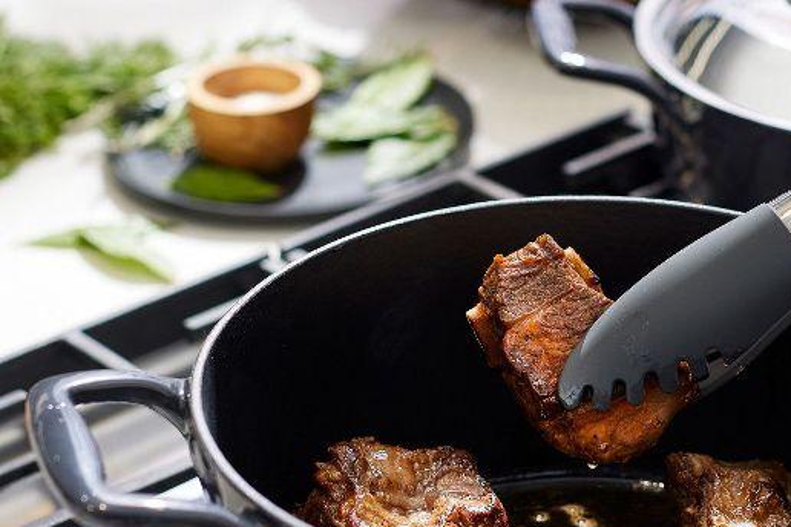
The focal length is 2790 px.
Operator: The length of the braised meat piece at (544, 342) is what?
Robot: About 0.09 meters
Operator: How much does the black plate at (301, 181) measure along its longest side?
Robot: About 0.17 meters
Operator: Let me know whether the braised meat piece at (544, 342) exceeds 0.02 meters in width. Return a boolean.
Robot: True
